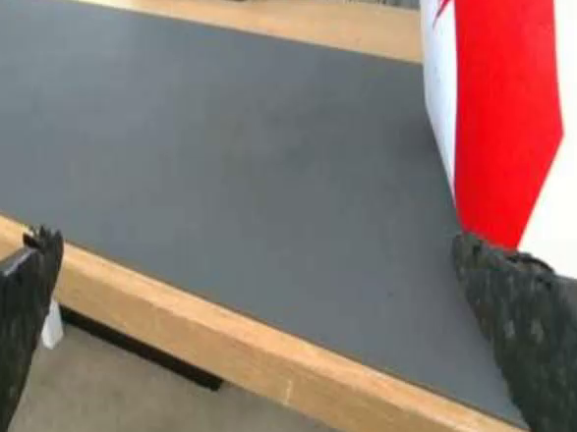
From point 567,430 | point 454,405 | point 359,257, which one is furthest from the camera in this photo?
point 359,257

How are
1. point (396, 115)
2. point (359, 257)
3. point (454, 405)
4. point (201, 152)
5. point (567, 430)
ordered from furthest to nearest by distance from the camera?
point (396, 115)
point (201, 152)
point (359, 257)
point (454, 405)
point (567, 430)

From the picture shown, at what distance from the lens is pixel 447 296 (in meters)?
0.289

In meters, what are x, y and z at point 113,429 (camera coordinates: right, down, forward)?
(-0.441, 0.406, 1.138)

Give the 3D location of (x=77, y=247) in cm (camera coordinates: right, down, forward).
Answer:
(-13.2, 1.5, 28.3)

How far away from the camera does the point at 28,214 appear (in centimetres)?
29.6

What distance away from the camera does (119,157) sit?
35.9 cm

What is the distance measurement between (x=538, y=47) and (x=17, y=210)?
29.8 centimetres

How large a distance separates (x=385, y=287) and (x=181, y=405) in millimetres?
1048

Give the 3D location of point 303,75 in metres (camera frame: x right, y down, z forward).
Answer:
(0.014, -0.112, 0.522)

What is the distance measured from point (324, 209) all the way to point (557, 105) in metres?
0.158

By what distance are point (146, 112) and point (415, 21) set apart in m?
0.465

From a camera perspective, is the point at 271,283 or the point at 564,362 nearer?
the point at 564,362

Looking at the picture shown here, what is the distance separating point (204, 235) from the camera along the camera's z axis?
30.3cm

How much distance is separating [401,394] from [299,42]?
1.391ft

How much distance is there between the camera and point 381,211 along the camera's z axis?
0.344 metres

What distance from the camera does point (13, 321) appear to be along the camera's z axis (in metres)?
0.095

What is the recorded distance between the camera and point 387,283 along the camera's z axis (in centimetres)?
29.1

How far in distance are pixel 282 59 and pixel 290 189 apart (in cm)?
23.6

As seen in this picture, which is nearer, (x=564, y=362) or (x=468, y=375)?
(x=564, y=362)

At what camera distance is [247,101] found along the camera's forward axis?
0.457 m

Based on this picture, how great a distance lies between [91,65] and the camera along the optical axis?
1.615ft

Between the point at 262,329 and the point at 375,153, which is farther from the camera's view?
the point at 375,153
